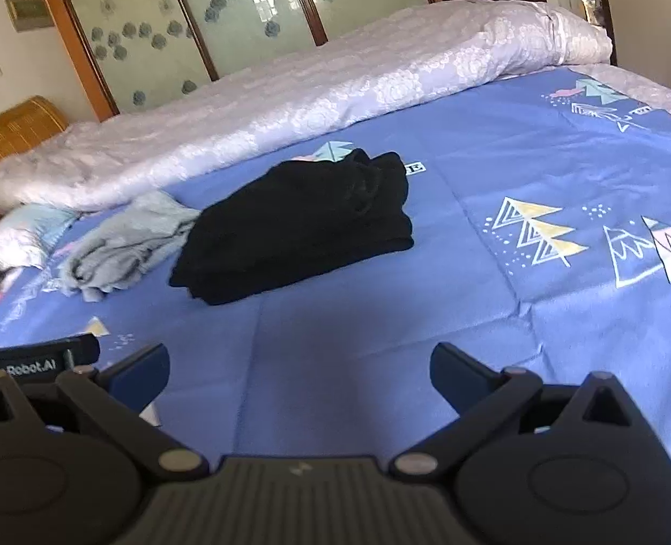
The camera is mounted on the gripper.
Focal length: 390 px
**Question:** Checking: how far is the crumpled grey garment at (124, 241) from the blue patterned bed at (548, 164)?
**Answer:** My estimate is 64.4cm.

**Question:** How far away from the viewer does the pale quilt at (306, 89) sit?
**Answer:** About 89.1cm.

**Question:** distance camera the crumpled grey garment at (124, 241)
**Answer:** About 56.7cm from the camera.

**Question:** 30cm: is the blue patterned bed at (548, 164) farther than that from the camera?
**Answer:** yes

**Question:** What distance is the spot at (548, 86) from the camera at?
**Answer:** The camera is 69.2cm from the spot at (548, 86).

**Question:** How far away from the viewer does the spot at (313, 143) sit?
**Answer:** Roughly 81.0cm.

